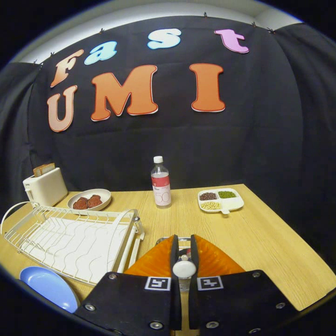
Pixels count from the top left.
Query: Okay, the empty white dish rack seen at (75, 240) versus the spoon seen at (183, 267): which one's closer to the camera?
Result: spoon
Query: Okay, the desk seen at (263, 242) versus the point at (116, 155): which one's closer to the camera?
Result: desk seen at (263, 242)
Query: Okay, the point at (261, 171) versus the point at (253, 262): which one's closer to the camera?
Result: point at (253, 262)
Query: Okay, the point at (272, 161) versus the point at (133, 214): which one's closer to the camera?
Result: point at (133, 214)
